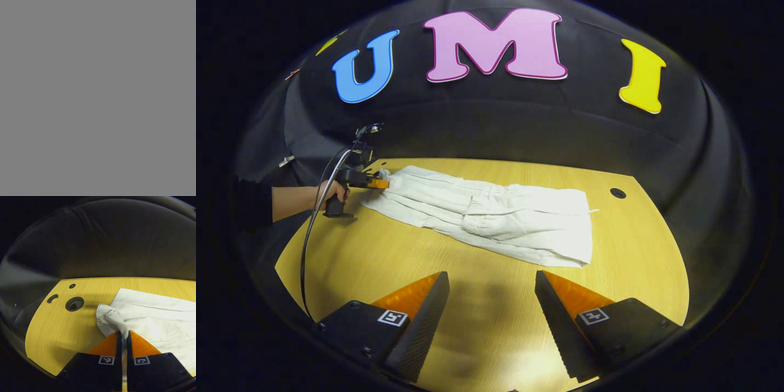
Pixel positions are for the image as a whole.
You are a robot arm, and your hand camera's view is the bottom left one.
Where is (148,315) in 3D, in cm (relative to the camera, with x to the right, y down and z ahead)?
(9.0, 4.7, 13.7)

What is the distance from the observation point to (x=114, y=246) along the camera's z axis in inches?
6.56

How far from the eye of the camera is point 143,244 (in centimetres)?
14.2

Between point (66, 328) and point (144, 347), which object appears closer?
point (144, 347)

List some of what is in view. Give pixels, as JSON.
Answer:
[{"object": "cuff", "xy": [110, 318]}]

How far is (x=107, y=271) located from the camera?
0.825 ft

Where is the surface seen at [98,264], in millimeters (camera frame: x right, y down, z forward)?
(-2, -92, 230)

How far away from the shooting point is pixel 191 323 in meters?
0.085

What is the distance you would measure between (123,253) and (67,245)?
14.3 centimetres

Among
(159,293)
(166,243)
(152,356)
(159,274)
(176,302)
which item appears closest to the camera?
(152,356)

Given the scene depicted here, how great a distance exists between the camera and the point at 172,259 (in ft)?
0.467

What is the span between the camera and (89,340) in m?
0.136

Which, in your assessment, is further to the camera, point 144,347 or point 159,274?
point 159,274

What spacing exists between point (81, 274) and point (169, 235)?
0.917 feet

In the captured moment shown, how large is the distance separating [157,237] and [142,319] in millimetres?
192

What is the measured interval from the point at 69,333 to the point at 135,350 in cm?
13.1

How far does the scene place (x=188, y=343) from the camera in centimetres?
6.2

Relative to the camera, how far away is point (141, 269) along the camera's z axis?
213mm
